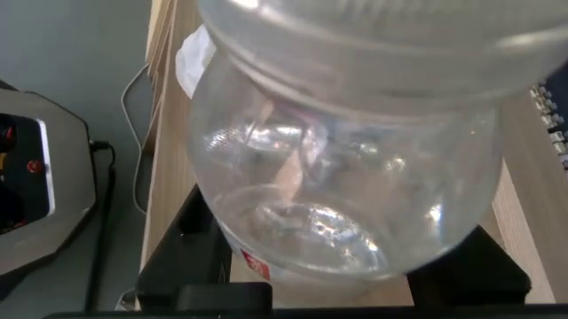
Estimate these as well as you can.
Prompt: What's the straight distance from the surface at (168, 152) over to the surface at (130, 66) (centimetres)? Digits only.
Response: 87.2

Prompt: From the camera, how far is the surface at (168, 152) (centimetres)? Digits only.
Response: 39.3

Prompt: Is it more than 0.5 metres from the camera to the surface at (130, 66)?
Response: Yep.

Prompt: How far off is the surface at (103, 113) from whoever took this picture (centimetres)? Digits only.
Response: 97.3

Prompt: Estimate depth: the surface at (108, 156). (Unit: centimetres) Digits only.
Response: 94.4

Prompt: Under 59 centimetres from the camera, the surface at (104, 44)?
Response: Nope.

